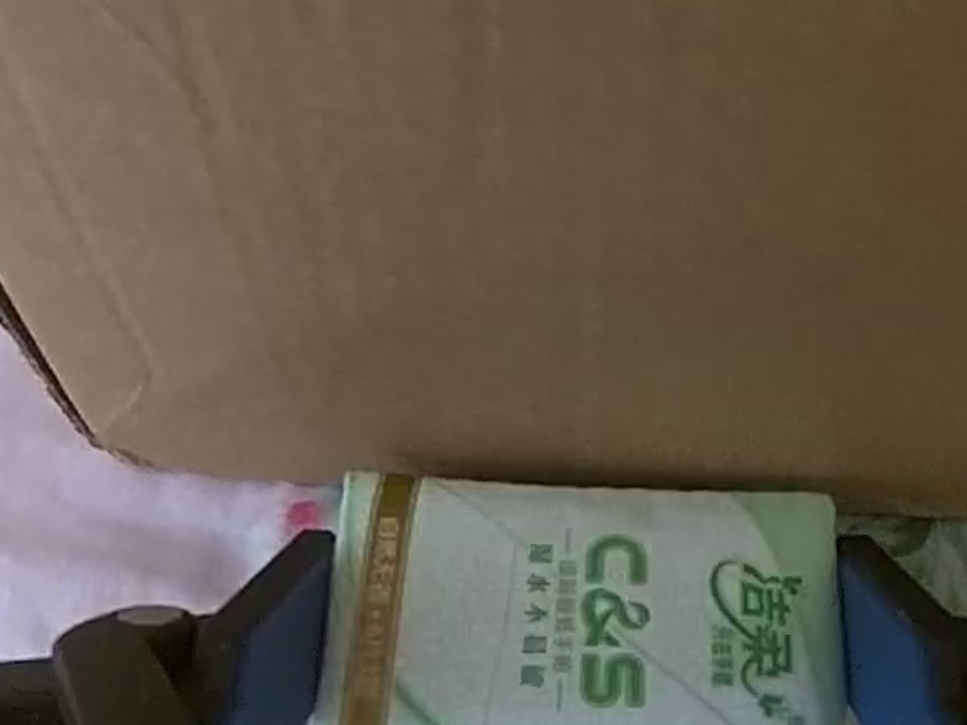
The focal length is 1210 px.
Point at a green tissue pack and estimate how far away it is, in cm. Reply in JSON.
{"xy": [543, 670], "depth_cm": 13.2}
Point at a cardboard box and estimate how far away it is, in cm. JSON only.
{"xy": [535, 175], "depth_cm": 10.6}
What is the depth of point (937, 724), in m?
0.10
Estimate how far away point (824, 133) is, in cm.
9.9
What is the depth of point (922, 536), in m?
0.17
